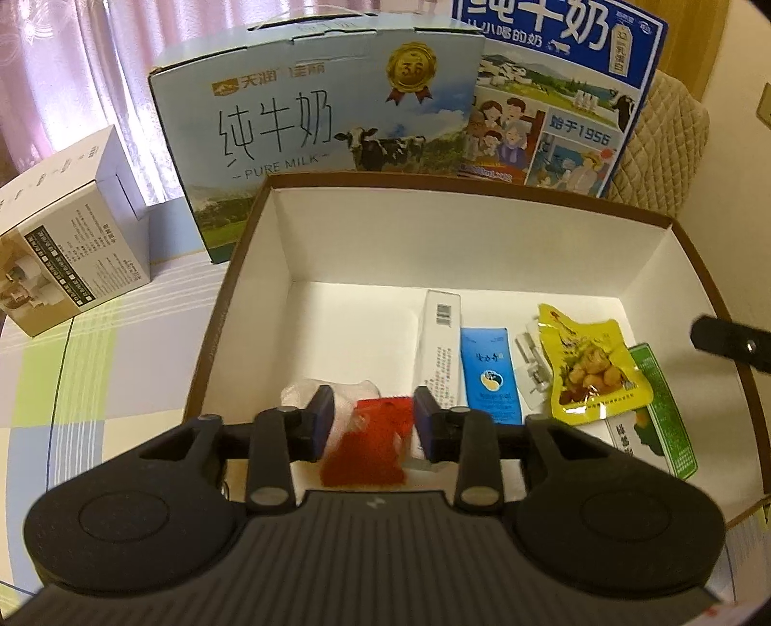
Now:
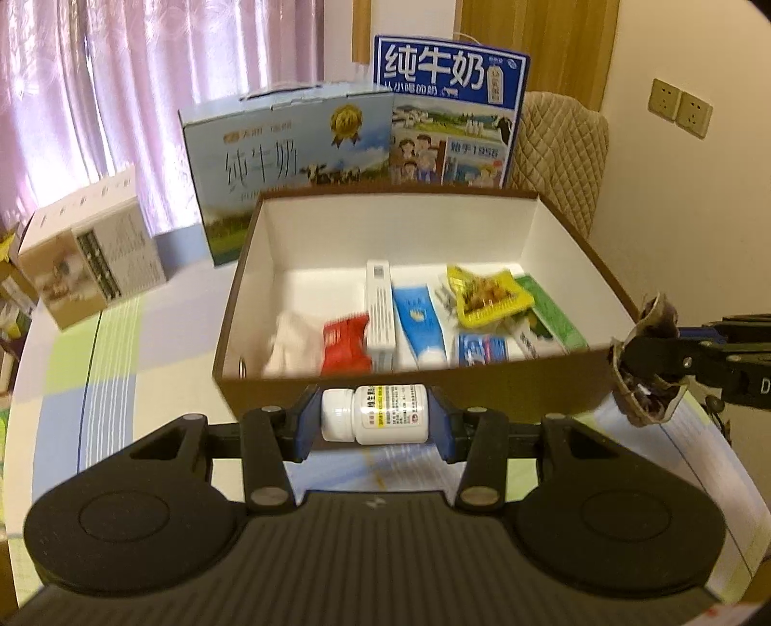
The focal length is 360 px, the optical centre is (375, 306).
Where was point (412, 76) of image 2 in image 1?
[509, 16]
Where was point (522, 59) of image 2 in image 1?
[658, 25]
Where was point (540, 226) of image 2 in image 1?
[662, 261]
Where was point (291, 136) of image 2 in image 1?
[323, 85]
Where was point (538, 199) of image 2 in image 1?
[669, 228]
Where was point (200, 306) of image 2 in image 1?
[186, 327]
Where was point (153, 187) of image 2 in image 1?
hidden
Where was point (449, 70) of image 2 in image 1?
[562, 17]
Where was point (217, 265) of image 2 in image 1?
[215, 263]
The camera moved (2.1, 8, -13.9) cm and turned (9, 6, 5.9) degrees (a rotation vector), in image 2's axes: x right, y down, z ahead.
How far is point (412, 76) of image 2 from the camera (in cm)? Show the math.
Same point in image 1: (509, 16)
Lens distortion: too large to triangulate
Estimated depth ≈ 44.1 cm
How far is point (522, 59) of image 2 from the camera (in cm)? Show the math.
Same point in image 1: (658, 25)
Lens distortion: too large to triangulate
Estimated depth ≈ 39.1 cm
